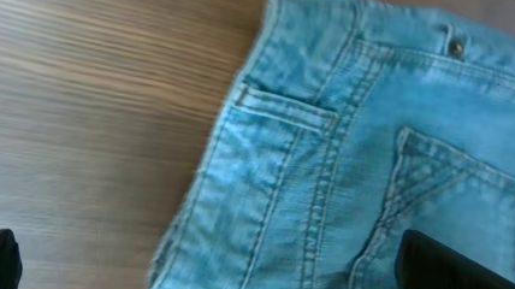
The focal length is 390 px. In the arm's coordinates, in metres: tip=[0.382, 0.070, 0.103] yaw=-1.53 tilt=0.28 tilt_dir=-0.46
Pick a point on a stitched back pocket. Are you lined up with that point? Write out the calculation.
Stitched back pocket: at (453, 199)
Going straight down, the gripper lands at: (179, 130)
Error right in the picture ≈ 0.161 m
Error up in the picture ≈ -0.045 m
Picture right, in the arm's axes = (cos(yaw), sin(yaw)) = (cos(-1.53), sin(-1.53)) = (0.041, -0.999)
Picture up, in the arm's axes = (-sin(yaw), cos(yaw)) = (0.999, 0.041)
Move = error right × picture right + error up × picture up = 0.161 × (0.041, -0.999) + (-0.045) × (0.999, 0.041) = (-0.038, -0.163) m
Target = tip + move = (0.382, 0.070) + (-0.038, -0.163) = (0.344, -0.093) m
Distance to move = √((-0.038)² + (-0.163)²) = 0.167 m
Lined up (within 0.02 m)? 0.167 ≥ 0.02, so no
